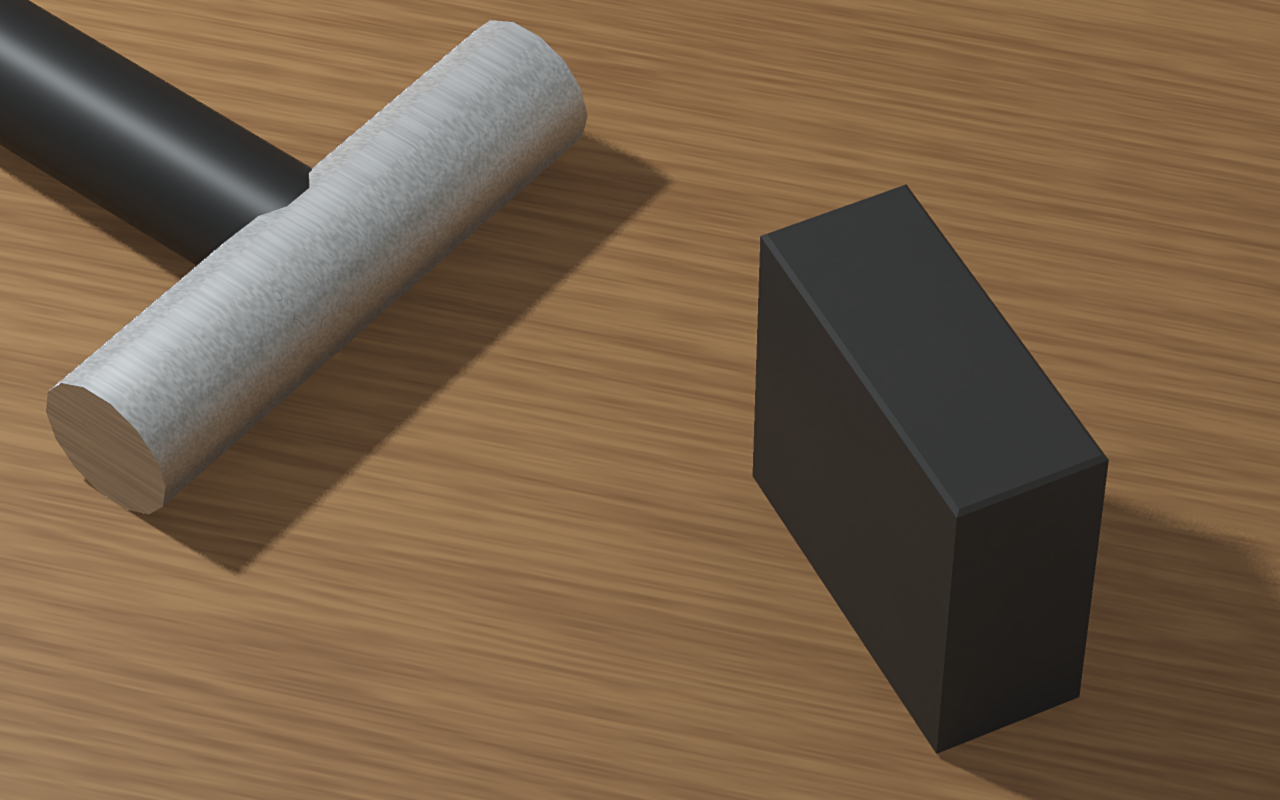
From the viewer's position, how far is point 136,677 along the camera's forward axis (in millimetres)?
720

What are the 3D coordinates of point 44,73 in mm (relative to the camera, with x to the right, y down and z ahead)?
(-104, -57, 777)

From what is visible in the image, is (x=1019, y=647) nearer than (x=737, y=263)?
Yes

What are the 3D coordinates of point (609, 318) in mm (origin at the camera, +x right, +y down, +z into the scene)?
(-5, -14, 772)

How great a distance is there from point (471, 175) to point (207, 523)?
0.254 ft

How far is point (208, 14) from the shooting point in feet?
2.699

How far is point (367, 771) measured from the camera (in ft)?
2.321

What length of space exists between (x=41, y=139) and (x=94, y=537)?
3.12 inches

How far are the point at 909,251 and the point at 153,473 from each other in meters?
0.130

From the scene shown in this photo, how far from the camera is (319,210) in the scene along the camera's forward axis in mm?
753

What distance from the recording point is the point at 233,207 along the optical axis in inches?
29.83

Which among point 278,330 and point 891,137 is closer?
point 278,330

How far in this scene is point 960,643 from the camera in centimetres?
69.0

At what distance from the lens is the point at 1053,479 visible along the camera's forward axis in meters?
0.670

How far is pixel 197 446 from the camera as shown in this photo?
2.402 feet

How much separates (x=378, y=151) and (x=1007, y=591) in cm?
14.6

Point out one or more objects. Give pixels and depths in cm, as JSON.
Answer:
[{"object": "box", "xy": [925, 466], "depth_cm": 67.1}]

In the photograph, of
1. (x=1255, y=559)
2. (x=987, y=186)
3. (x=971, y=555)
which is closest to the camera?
(x=971, y=555)
